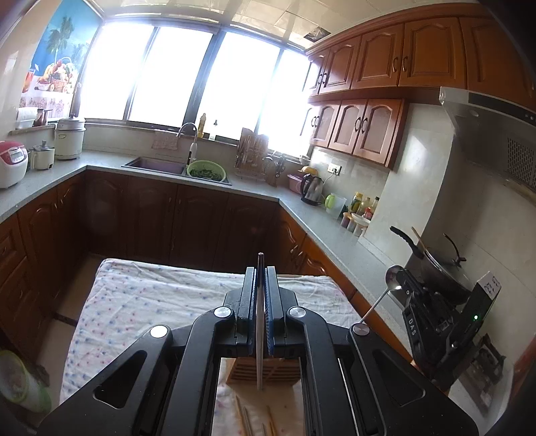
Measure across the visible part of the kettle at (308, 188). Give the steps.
True size ≈ 17.5 cm
Edges: (300, 188), (322, 190)
Size in the image = √((322 − 300)² + (190 − 188)²) = 22 px
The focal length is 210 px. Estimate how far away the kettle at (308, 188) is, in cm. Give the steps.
Distance = focal length × true size / size in the image = 210 × 17.5 / 22 = 167.0 cm
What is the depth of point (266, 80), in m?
1.758
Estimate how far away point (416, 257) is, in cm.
77.1
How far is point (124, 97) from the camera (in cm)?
144.4
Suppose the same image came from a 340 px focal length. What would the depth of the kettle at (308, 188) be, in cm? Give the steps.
Distance = focal length × true size / size in the image = 340 × 17.5 / 22 = 270.5 cm
